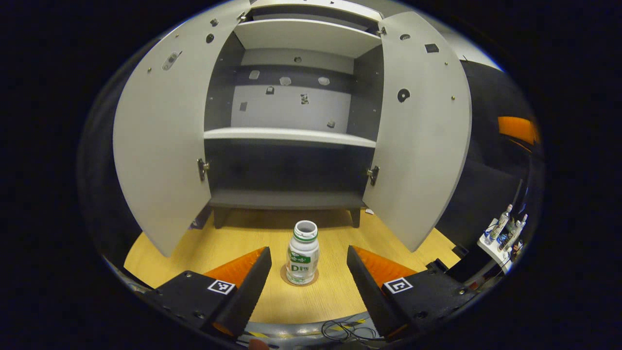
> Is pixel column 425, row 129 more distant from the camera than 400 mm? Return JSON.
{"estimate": false}
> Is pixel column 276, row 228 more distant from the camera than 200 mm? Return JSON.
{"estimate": true}
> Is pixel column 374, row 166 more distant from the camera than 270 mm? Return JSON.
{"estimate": true}
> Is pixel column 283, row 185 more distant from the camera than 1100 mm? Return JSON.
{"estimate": false}
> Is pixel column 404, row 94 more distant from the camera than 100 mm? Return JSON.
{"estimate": true}
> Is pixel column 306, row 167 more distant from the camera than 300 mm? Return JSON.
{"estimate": true}
